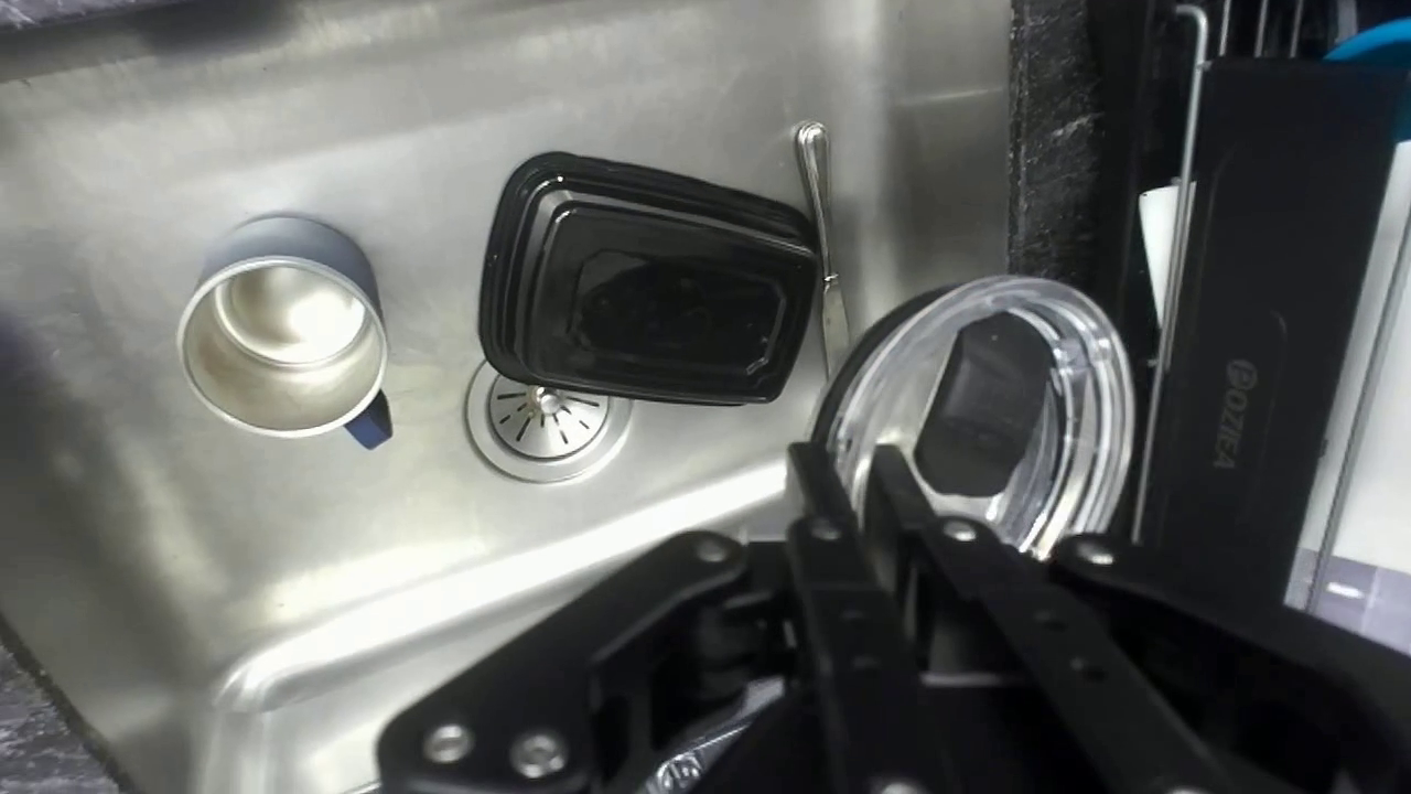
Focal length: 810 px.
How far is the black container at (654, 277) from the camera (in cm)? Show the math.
True size ~ 21.3 cm
Edges: (486, 257), (810, 314)
Size in the image = sqrt((810 - 486)**2 + (314 - 257)**2) = 329 px
Distance = focal length * true size / size in the image = 810 * 21.3 / 329 = 52.4 cm
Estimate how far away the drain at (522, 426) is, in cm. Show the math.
True size ~ 10.9 cm
Edges: (467, 412), (614, 450)
Size in the image = sqrt((614 - 467)**2 + (450 - 412)**2) = 152 px
Distance = focal length * true size / size in the image = 810 * 10.9 / 152 = 58.1 cm
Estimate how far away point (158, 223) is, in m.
0.43
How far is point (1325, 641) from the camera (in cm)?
10.1
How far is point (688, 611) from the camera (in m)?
0.11
